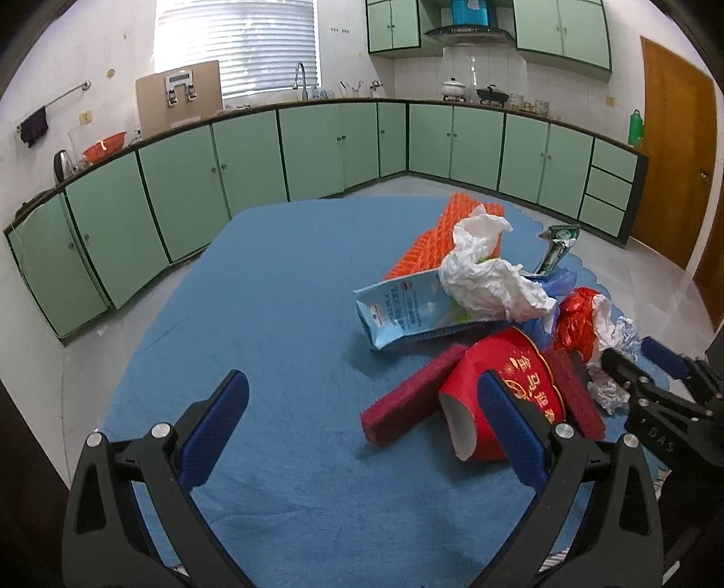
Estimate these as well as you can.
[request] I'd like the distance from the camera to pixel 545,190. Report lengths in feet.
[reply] about 5.7 ft
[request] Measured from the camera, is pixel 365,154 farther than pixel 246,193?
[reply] yes
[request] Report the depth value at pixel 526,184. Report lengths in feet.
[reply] about 6.0 ft
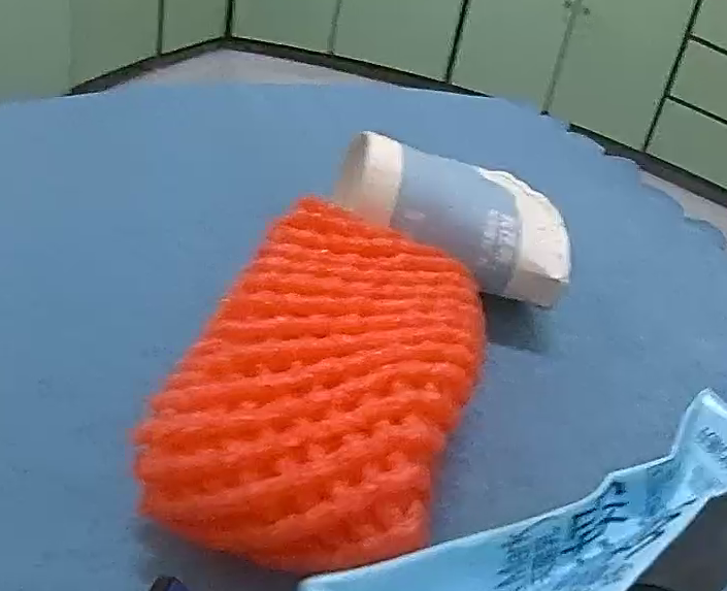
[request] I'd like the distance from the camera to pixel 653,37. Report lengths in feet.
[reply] about 6.0 ft
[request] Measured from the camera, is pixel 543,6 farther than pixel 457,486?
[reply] yes
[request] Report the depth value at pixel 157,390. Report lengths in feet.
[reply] about 0.6 ft
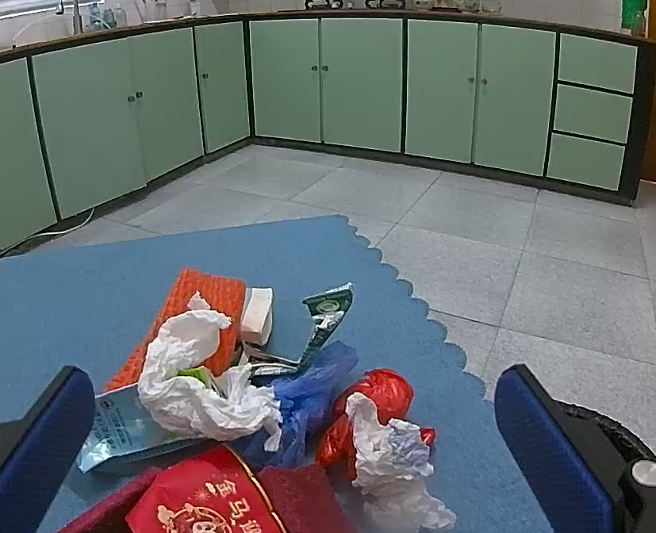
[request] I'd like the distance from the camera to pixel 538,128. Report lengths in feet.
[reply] about 6.8 ft
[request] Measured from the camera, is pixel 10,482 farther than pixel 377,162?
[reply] no
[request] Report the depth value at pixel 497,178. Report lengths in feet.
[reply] about 7.5 ft
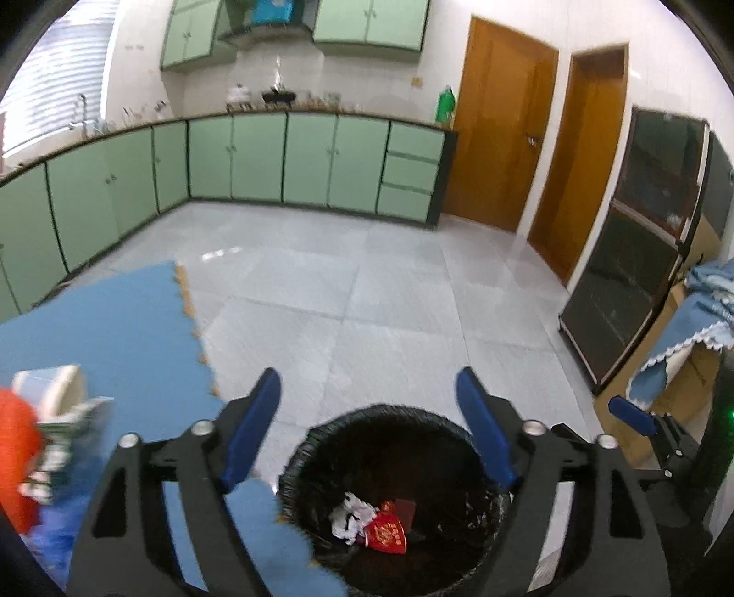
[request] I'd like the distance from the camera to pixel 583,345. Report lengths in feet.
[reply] about 3.4 ft
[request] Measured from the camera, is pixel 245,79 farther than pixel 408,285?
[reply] yes
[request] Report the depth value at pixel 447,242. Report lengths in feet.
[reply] about 6.4 ft
